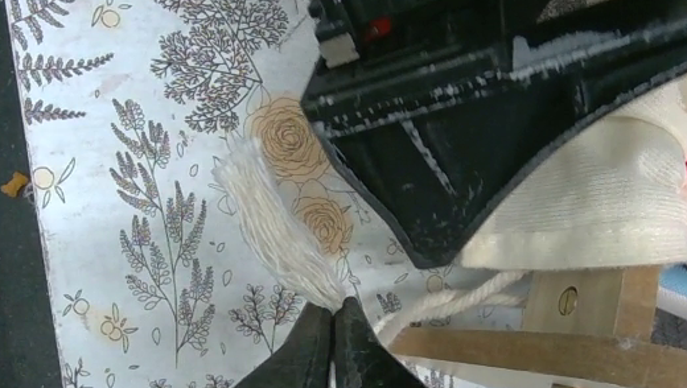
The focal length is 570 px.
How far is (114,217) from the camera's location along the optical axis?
22.8 cm

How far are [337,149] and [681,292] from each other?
13.2cm

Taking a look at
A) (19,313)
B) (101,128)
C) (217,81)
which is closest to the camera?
(19,313)

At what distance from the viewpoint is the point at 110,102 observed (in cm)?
23.6

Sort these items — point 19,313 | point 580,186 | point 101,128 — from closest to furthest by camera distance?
point 580,186, point 19,313, point 101,128

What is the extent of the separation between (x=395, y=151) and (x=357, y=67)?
0.03 m

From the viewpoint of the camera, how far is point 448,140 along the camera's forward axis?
154 mm

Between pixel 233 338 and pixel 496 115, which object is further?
pixel 233 338

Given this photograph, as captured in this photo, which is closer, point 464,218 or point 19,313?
point 464,218

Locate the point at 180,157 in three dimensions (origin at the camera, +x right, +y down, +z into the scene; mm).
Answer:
(-69, -15, 243)

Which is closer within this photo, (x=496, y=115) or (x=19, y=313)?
(x=496, y=115)

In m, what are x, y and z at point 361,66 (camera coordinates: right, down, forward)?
(0.004, -0.031, 0.142)

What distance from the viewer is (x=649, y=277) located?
0.16 meters

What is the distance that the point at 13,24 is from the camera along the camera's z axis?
0.23 metres

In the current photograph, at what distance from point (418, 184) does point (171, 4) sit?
153 mm

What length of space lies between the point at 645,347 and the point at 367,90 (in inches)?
3.65

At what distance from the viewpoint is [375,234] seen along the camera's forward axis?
0.888 feet

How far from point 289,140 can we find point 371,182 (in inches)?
4.13

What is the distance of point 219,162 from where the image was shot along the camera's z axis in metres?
0.25

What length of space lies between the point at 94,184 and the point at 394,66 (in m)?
0.15

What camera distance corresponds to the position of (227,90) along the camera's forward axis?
25.7cm

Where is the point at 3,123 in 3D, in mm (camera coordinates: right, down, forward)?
(-132, -27, 222)

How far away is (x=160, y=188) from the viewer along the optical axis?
0.24 meters
